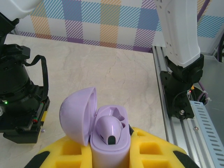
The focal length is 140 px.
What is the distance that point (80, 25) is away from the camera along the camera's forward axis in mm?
671

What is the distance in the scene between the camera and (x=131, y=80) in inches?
18.82

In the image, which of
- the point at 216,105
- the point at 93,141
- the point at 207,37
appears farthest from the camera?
the point at 207,37

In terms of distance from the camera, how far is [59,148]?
0.068 meters

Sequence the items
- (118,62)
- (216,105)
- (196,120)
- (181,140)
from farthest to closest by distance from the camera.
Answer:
(118,62), (216,105), (196,120), (181,140)

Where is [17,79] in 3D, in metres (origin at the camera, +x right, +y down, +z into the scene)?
(-0.135, -0.008, 0.198)

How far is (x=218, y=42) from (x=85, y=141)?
0.788 metres

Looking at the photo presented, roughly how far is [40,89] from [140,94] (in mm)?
282

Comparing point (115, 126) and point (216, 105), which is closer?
point (115, 126)

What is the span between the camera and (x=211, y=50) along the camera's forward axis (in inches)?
25.66

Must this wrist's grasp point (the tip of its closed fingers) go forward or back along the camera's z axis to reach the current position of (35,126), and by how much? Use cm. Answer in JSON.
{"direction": "forward", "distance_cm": 15.1}

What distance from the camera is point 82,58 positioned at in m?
0.555

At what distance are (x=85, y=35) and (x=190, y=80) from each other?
0.536 m

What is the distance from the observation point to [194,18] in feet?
0.801

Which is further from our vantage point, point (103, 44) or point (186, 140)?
point (103, 44)

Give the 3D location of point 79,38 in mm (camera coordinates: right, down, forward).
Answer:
(-159, -239, 716)

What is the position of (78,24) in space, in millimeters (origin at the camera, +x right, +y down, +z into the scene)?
(-157, -294, 667)

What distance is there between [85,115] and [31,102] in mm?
206

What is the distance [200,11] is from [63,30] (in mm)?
628

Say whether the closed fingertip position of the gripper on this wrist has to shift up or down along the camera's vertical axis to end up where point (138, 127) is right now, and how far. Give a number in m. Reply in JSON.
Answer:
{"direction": "down", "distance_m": 0.072}

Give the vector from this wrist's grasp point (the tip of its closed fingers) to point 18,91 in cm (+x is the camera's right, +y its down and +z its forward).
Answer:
(-14.0, -2.4, 11.4)

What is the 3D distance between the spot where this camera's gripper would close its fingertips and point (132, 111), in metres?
0.295

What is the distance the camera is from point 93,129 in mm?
72

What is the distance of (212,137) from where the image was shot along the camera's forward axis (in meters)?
0.337

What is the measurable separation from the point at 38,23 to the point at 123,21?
0.430m

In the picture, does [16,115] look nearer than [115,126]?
No

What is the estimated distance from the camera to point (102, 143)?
0.209 ft
